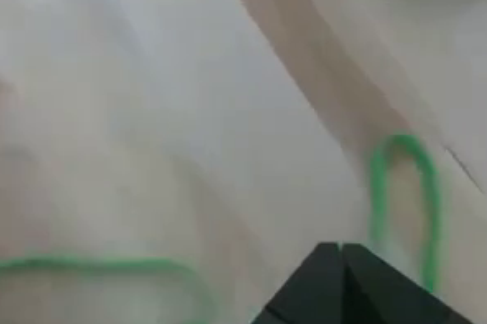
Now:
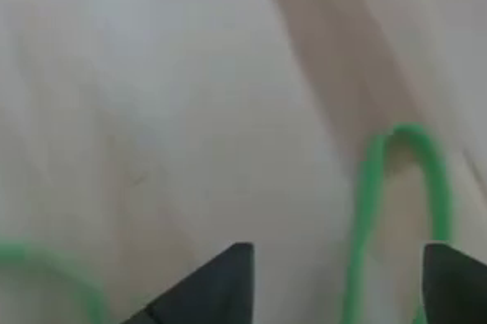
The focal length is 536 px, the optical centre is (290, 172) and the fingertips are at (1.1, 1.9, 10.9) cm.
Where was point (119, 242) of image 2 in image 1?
[209, 247]
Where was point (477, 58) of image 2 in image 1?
[441, 77]
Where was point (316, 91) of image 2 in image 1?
[323, 118]
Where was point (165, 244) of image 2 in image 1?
[241, 243]
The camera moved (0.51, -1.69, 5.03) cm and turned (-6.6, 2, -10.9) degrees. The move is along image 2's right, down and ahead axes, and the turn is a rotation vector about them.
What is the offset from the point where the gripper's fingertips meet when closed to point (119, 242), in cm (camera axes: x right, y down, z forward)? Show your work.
Same point in image 1: (209, 247)
Lens distortion: small
Corrected for the turn = (209, 247) rotated by (6.6, -2, 10.9) degrees = (184, 167)
Parallax in y = 167 - 242 = -75 px
Pixels from centre = 167 - 172 = -5 px
Depth = (focal length * move down - pixels from centre * move ahead) / parallax = (536 * (-1.69) - (-5) * 5.03) / (-75) = (-905.84 - (-25.15)) / (-75) = -880.69 / (-75) = 11.7 cm
Right of the camera = (x - centre x) * depth / focal length = (119 - 290) * 11.7 / 536 = -3.7 cm
Down from the camera = (y - centre y) * depth / focal length = (242 - 172) * 11.7 / 536 = 1.5 cm
Offset = (right, down, depth) - fingertips = (-3.7, 1.5, 11.7) - (1.1, 1.9, 10.9) = (-4.8, -0.4, 0.8) cm
Is that point where the fingertips would close? maybe
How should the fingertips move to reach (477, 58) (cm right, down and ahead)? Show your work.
Same point in image 1: (441, 77)
Lens distortion: small
Corrected for the turn = (441, 77) rotated by (6.6, -2, 10.9) degrees = (446, 43)
Parallax in x = 446 - 477 = -31 px
Pixels from centre = 446 - 290 = 156 px
Depth = (focal length * move right - pixels from centre * move ahead) / parallax = (536 * 0.51 - 156 * 5.03) / (-31) = (273.36 - 784.68) / (-31) = -511.32 / (-31) = 16.5 cm
Right of the camera = (x - centre x) * depth / focal length = (477 - 290) * 16.5 / 536 = 5.8 cm
Down from the camera = (y - centre y) * depth / focal length = (58 - 172) * 16.5 / 536 = -3.5 cm
Offset = (right, down, depth) - fingertips = (5.8, -3.5, 16.5) - (1.1, 1.9, 10.9) = (4.7, -5.4, 5.6) cm
Is that point where the fingertips would close? no
